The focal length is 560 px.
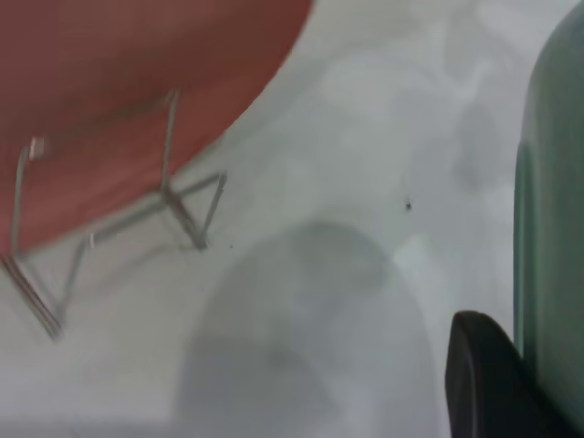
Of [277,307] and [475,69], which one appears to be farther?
[475,69]

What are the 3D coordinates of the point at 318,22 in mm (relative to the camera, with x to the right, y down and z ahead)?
(14, -140, 387)

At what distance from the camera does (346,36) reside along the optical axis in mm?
392

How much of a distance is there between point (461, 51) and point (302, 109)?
0.152 m

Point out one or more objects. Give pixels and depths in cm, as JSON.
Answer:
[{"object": "plate rack", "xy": [109, 228], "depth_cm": 29.0}]

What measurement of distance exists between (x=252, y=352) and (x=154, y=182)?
0.345 ft

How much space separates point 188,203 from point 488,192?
8.26 inches

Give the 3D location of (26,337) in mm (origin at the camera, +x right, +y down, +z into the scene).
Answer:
(-126, 52, 261)

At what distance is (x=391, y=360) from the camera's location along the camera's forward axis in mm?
322

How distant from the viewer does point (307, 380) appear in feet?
0.988

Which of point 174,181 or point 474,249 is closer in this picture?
point 174,181

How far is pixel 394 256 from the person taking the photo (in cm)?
34.6

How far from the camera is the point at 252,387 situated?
29.0 cm

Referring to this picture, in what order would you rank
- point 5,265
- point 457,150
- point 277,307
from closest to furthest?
point 5,265 < point 277,307 < point 457,150

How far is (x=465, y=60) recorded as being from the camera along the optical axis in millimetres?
427

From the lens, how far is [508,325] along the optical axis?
1.177ft

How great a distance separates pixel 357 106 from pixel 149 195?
6.06 inches

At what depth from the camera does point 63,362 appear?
0.263 metres
